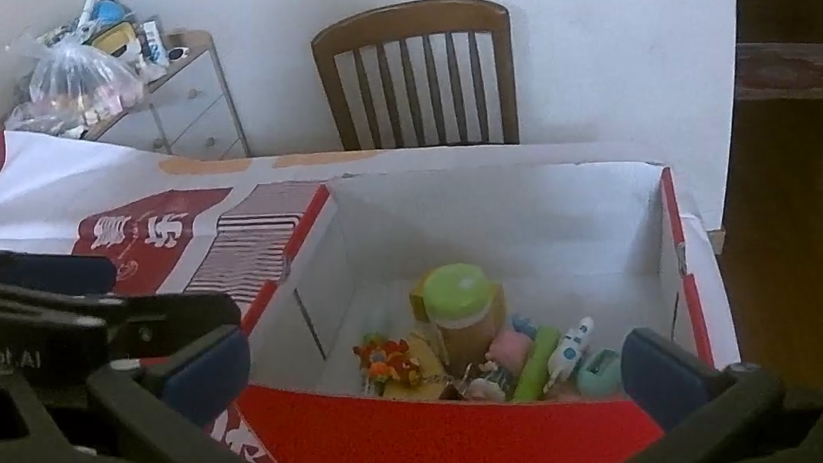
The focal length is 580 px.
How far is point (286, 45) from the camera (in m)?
1.376
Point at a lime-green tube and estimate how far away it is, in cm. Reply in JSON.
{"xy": [533, 377], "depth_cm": 36.7}
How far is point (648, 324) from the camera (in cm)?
41.8
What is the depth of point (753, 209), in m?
1.664
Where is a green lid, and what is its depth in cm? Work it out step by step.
Position in the image: (456, 290)
Endpoints: (423, 292), (492, 292)
Size in the image = 492 − 423 = 69 px
Physical size ≈ 4.6 cm
Distance from the camera = focal length × physical size ÷ size in the image = 580 × 4.6 ÷ 69 = 38.7 cm
